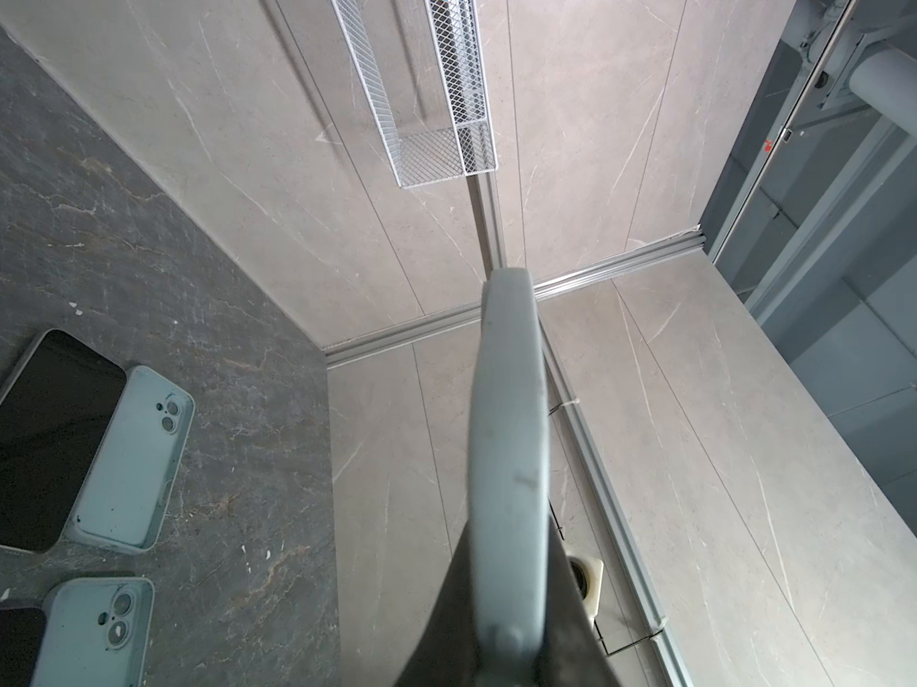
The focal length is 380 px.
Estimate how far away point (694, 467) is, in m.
0.723
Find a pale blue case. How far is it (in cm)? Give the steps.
Position in the image: (119, 511)
Opposite edges: (98, 449), (174, 479)
Size in the image = sqrt((174 - 98)^2 + (479 - 449)^2) = 82 px
Real size ≈ 7.0 cm
Distance from the camera = focal length * real size / size in the image = 380 * 7.0 / 82 = 32.4 cm
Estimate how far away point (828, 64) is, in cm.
162.8
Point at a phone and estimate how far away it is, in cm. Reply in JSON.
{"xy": [62, 378], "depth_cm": 30.1}
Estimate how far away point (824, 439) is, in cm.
72.6
